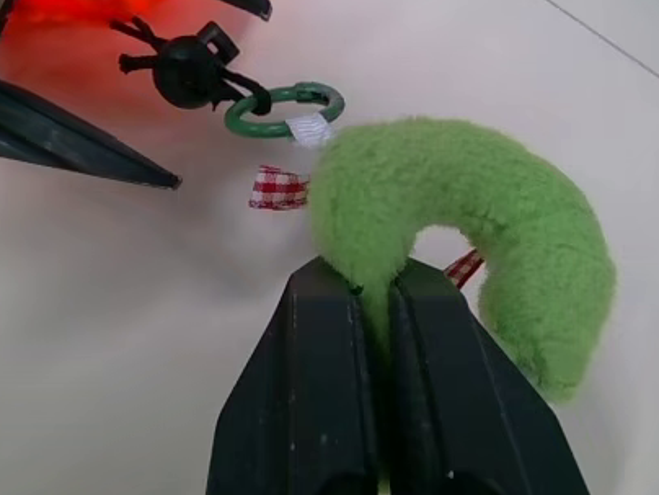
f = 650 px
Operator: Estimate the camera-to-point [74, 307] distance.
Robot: 19.5 centimetres.
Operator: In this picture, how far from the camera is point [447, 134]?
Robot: 9.5 centimetres.
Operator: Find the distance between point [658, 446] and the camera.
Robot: 20.5 centimetres.
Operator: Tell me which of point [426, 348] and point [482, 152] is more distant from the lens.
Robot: Point [482, 152].
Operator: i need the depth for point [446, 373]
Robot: 6.9 centimetres.
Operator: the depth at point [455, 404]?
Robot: 6.6 centimetres.
